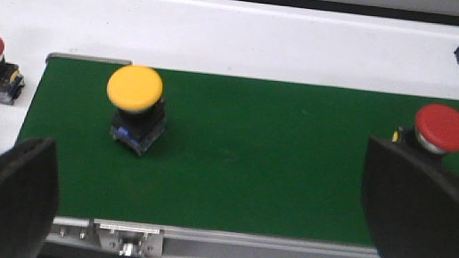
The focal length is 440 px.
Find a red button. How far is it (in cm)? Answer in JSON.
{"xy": [441, 124], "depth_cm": 29.8}
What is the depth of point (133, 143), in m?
0.337
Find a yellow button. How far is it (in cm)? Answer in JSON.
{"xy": [135, 87], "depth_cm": 30.7}
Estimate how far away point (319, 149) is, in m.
0.367
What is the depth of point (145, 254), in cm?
35.7
